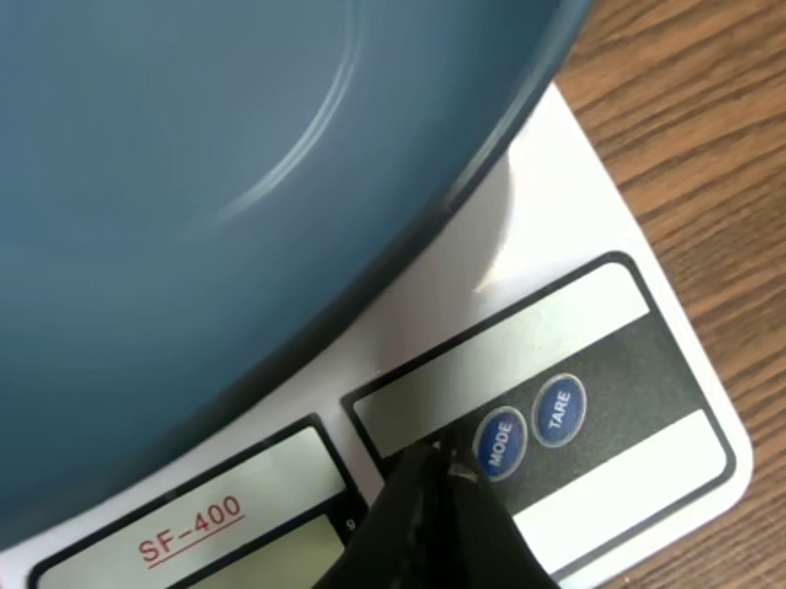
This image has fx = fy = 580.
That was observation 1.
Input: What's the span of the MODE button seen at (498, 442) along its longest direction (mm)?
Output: 15
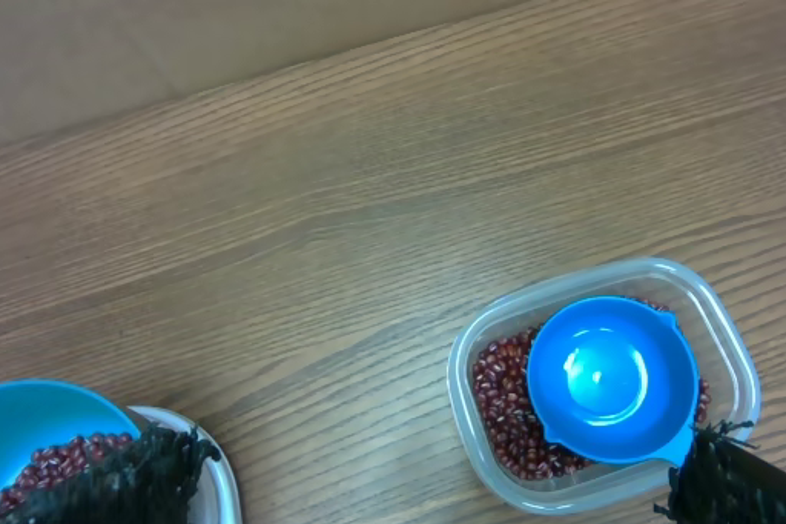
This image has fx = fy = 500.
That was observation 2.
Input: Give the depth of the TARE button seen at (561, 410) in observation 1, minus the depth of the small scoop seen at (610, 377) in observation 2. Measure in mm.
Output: -168
